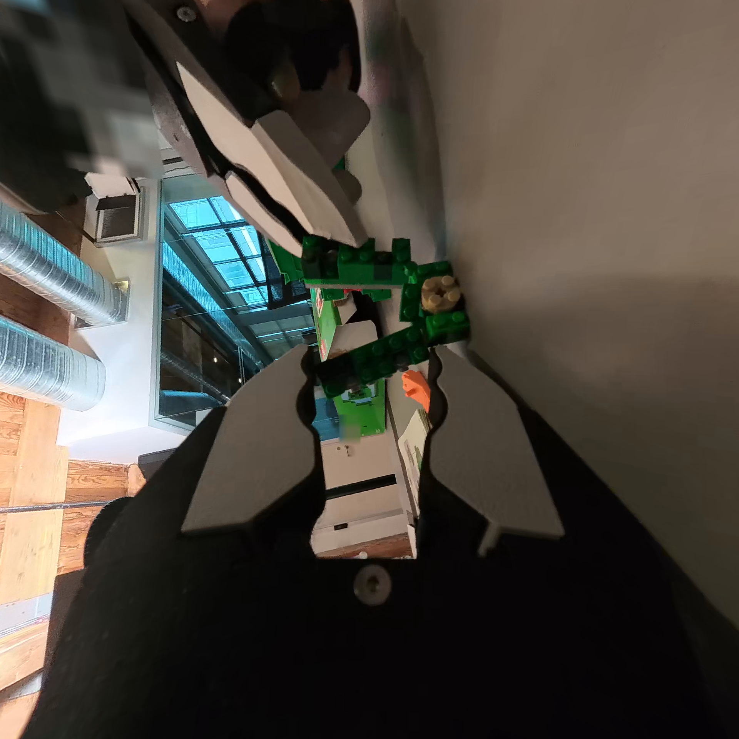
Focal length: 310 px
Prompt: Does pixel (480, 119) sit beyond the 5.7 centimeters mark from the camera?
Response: yes

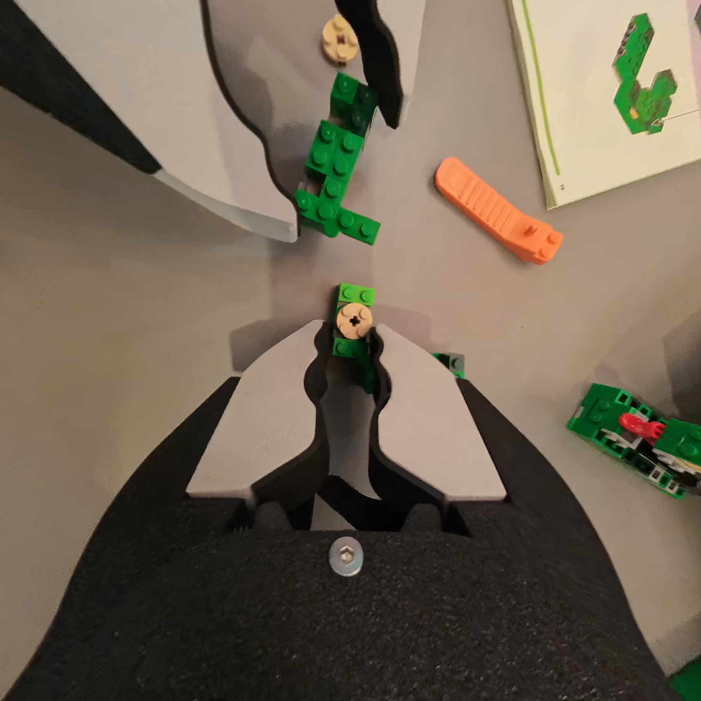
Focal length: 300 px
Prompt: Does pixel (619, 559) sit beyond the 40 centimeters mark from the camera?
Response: no

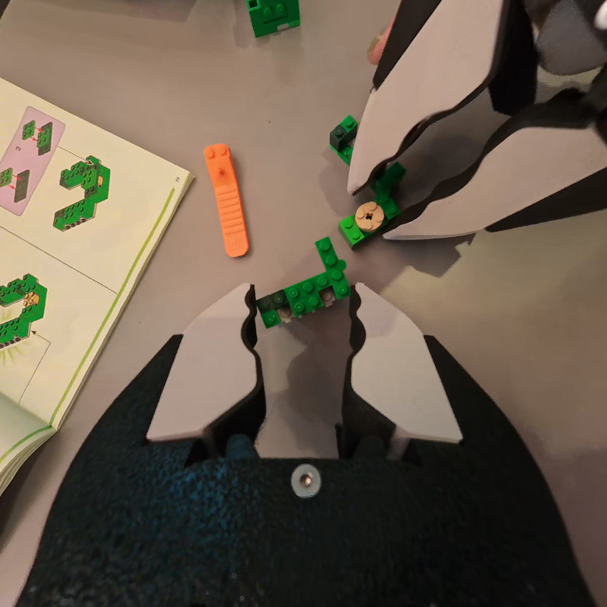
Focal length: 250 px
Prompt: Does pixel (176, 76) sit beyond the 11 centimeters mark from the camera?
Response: yes

